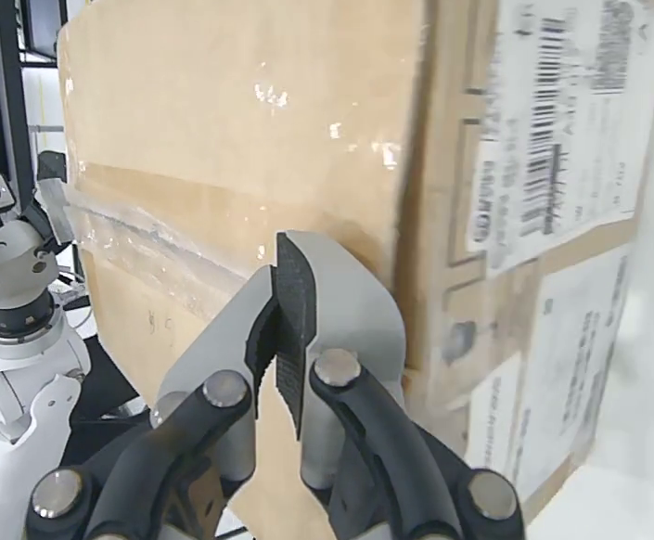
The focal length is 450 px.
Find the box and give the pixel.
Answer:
[271, 32]

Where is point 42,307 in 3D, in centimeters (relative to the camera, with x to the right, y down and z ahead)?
(-25.2, 3.5, 37.9)

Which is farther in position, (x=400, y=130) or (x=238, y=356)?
(x=400, y=130)

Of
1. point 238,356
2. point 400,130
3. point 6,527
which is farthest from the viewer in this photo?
point 6,527

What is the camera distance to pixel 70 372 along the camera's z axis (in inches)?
17.30

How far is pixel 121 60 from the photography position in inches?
7.45

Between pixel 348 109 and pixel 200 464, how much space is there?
3.25 inches

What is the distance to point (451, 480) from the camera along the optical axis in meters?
0.07

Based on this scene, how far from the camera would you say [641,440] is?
0.23 metres

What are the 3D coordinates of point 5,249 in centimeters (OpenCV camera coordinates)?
(-25.6, -1.4, 33.4)

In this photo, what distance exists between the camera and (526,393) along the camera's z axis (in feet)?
0.56

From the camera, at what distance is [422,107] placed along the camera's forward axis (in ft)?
0.36

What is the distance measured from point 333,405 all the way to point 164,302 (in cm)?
16.5

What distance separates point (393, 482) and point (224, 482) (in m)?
0.03

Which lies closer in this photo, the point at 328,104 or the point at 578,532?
the point at 328,104

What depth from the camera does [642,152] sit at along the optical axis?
0.613 feet

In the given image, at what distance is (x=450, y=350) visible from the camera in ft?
0.43

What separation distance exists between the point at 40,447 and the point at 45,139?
2134 mm
